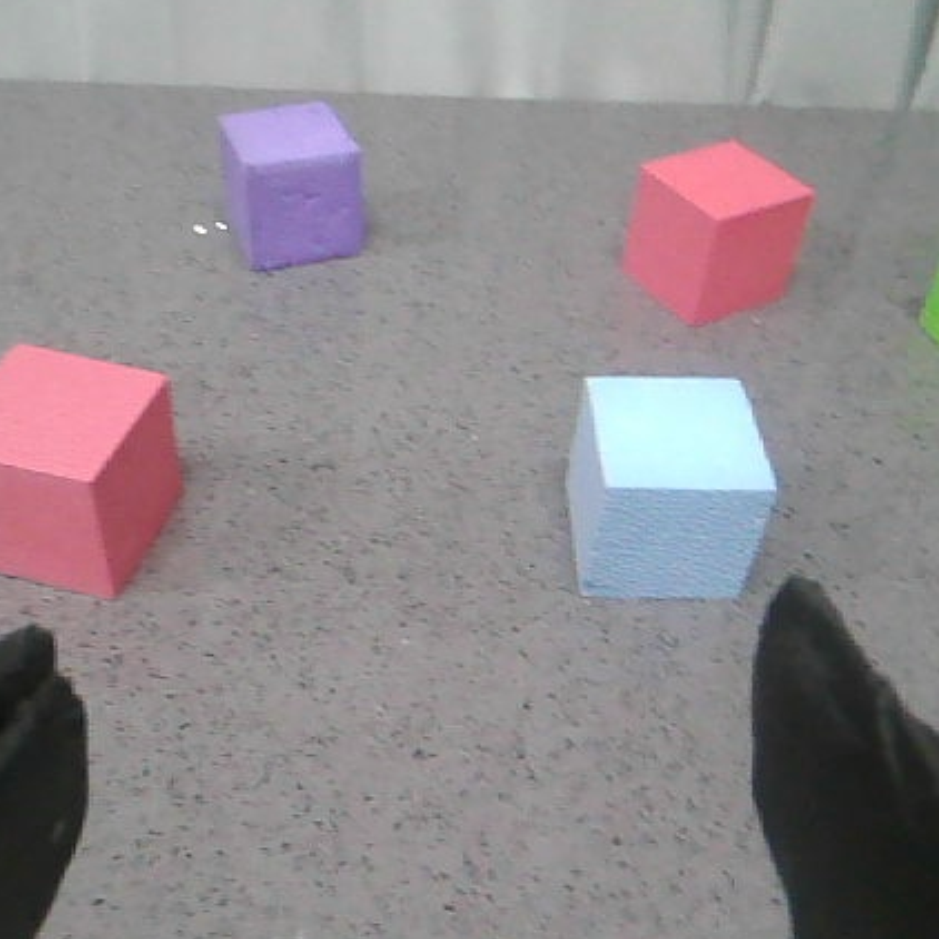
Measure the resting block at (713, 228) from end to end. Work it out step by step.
Actual span ~ 9.5 cm
Opposite edges: (686, 322), (739, 143)
Span in pixels = sqrt((739 - 686)**2 + (322 - 143)**2) = 187 px
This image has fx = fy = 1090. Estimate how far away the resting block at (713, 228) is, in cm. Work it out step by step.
Distance = focal length * actual span / span in pixels = 1090 * 9.5 / 187 = 55.4 cm
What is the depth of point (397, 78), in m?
0.726
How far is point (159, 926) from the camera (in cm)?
31.4
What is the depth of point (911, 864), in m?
0.082
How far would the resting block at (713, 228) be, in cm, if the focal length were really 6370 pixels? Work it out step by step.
Distance = focal length * actual span / span in pixels = 6370 * 9.5 / 187 = 323.6 cm
